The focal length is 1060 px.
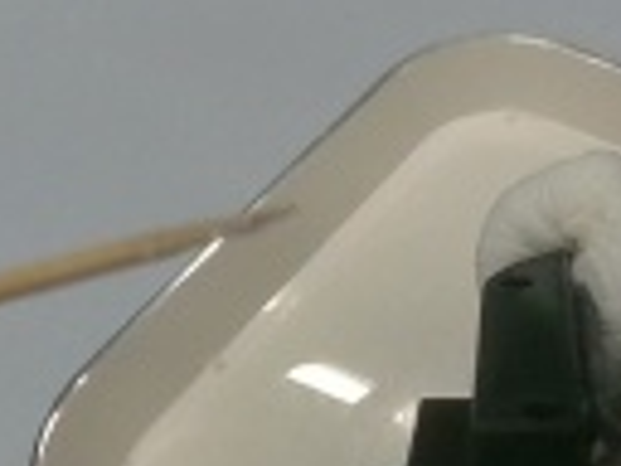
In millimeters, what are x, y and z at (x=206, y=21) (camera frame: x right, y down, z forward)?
(-26, -56, 296)

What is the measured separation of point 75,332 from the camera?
0.766 feet

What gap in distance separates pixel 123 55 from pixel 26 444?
11.5 centimetres

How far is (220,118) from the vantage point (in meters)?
0.270

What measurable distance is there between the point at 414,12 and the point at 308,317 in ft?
0.336

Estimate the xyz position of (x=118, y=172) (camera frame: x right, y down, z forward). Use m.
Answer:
(-0.043, -0.014, 0.263)

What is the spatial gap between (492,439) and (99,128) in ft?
0.700

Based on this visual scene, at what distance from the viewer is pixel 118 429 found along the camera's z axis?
20.5 cm

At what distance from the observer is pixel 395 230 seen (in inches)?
9.19

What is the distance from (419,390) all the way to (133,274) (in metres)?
0.072

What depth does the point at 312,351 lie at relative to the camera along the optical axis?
0.217 metres

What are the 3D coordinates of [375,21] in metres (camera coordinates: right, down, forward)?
(0.018, -0.056, 0.284)

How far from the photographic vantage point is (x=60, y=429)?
19.6 cm

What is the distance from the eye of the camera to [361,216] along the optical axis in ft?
0.779

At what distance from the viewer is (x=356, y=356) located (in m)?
0.214

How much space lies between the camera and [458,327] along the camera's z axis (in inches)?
8.38
